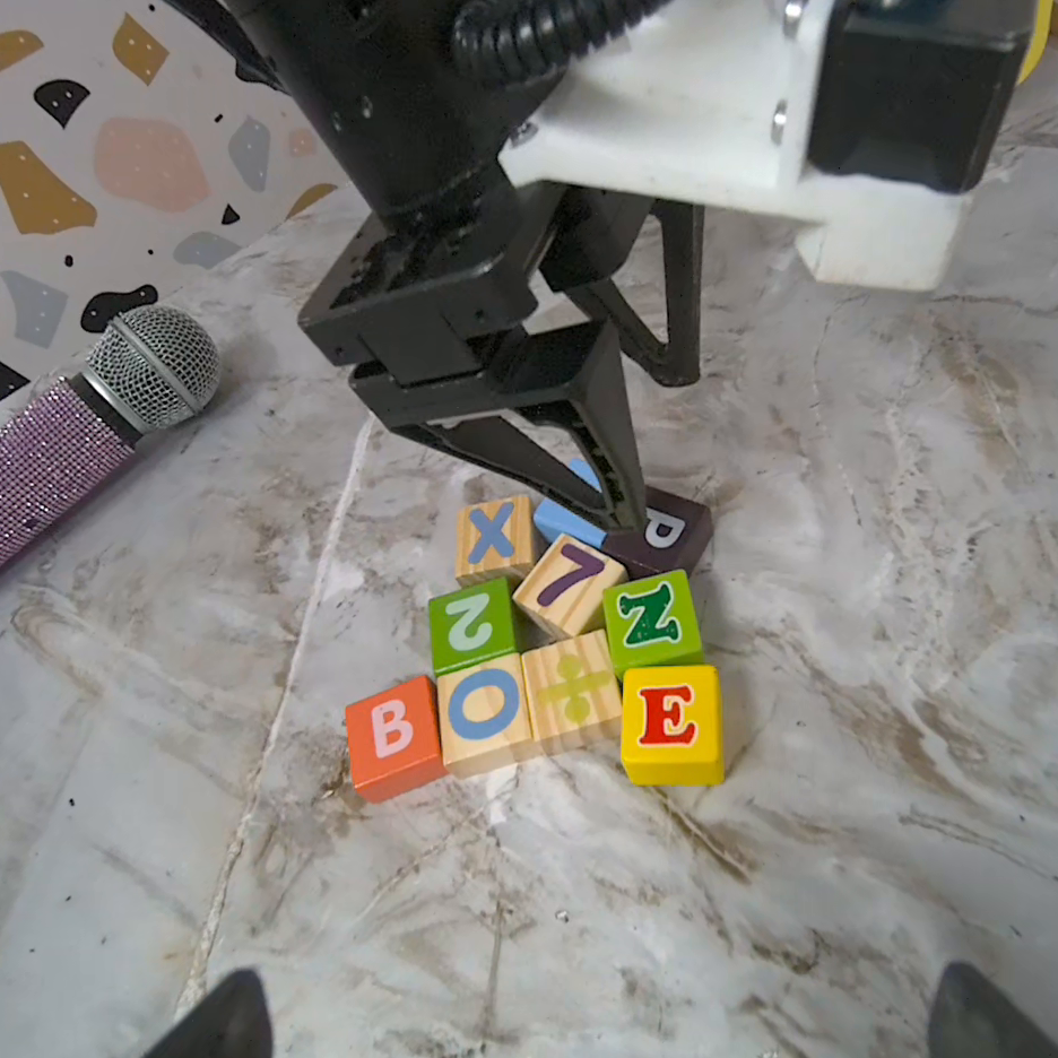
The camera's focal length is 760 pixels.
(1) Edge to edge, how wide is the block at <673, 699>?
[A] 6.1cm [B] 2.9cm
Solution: [B] 2.9cm
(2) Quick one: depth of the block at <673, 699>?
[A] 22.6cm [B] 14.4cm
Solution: [A] 22.6cm
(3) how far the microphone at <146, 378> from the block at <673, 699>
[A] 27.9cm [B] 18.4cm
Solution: [A] 27.9cm
